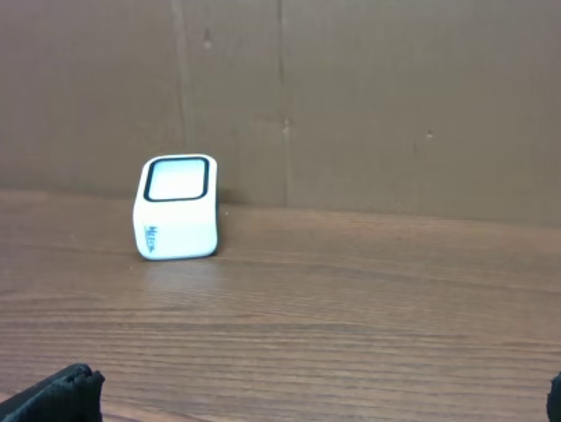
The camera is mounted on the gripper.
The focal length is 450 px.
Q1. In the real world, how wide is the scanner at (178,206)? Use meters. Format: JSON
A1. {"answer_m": 0.092}

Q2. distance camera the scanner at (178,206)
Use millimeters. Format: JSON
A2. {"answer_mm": 503}

